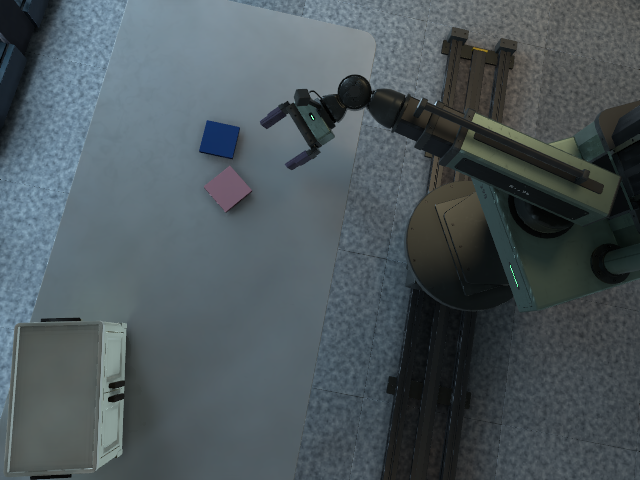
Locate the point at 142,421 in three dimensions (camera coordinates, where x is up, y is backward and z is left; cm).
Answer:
(-36.8, -107.0, 36.0)

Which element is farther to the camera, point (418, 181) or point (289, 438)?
point (418, 181)

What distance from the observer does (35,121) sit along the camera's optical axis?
76.31 inches

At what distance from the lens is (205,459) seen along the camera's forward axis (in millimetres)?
1066

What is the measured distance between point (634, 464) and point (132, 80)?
2.048 meters

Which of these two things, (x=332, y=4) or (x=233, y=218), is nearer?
(x=233, y=218)

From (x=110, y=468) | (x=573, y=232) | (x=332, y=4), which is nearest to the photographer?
(x=110, y=468)

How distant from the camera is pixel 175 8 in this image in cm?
125.1

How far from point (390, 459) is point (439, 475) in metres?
0.190

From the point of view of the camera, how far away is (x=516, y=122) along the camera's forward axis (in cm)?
209.5

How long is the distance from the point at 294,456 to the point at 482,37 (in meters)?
1.813

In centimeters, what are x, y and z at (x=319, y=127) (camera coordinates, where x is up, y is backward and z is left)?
(22.5, -105.2, 0.1)

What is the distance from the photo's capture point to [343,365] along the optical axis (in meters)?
1.859

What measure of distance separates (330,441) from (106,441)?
1.002m

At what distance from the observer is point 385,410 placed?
6.042 ft

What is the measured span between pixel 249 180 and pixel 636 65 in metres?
1.878

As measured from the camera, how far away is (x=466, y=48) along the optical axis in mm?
2127

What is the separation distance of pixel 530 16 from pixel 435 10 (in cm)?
40.3

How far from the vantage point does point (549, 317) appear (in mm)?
1953

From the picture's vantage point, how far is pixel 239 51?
1243 millimetres

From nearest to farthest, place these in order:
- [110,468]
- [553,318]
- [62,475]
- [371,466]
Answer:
[62,475]
[110,468]
[371,466]
[553,318]

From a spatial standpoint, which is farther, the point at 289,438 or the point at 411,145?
the point at 411,145

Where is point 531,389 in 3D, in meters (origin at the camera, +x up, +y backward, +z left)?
(-0.538, -1.897, -0.761)
